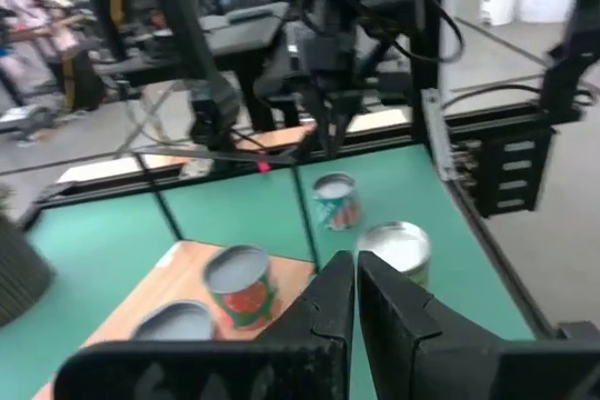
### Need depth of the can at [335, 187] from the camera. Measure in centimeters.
Looks like 49.3 centimeters.

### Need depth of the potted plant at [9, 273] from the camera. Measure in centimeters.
Looks like 45.6 centimeters.

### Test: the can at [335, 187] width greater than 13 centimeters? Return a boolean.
False

